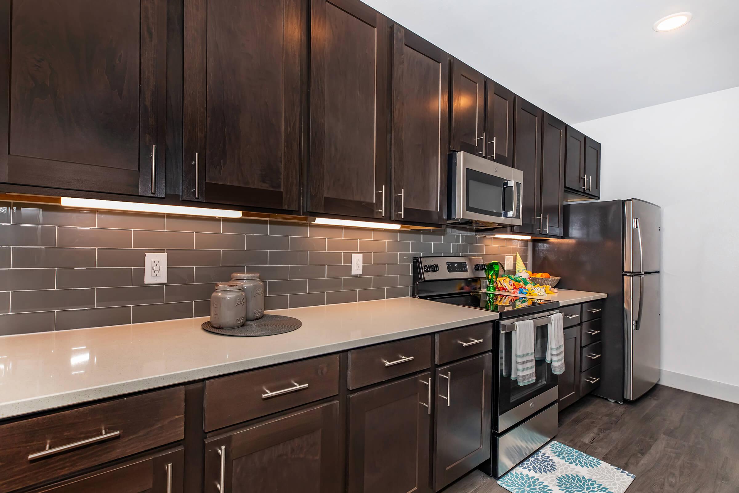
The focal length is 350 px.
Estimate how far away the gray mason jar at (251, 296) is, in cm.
150.7
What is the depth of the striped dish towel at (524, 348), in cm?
196.4
